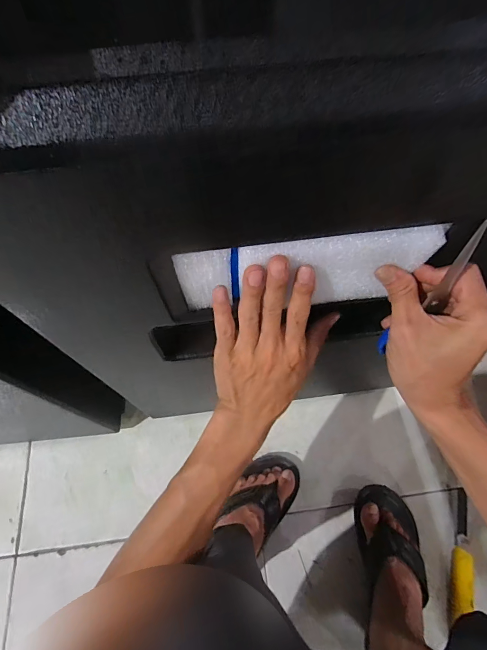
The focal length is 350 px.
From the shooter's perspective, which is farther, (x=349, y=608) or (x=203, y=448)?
(x=349, y=608)

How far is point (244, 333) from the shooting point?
0.28m

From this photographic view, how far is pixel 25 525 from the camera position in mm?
578

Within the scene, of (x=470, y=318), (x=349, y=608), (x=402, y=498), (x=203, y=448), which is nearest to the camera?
(x=470, y=318)

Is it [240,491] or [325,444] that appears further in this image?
[325,444]

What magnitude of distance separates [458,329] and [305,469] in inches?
17.69

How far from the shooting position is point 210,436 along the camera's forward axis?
318mm

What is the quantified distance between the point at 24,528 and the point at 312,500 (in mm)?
485

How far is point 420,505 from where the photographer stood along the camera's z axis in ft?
1.89

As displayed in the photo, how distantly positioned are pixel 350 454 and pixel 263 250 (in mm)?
516

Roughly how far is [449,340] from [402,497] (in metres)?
0.46

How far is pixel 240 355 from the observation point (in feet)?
0.97

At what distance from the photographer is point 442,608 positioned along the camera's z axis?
51.0 centimetres

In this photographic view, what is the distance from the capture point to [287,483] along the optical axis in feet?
1.88

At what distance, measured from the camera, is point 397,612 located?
1.477 feet

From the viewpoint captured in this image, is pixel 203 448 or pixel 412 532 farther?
pixel 412 532

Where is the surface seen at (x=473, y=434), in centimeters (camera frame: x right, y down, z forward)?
(17.6, 8.3, 25.9)

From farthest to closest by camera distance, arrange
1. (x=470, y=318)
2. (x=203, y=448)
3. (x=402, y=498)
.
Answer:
1. (x=402, y=498)
2. (x=203, y=448)
3. (x=470, y=318)

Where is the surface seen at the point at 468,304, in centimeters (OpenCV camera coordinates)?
(15.7, -1.4, 23.9)

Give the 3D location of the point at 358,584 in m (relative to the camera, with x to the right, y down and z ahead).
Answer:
(0.181, 0.407, 0.530)

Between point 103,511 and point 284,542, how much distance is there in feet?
1.02

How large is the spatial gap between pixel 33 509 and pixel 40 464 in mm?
71

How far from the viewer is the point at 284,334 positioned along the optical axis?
0.29 metres
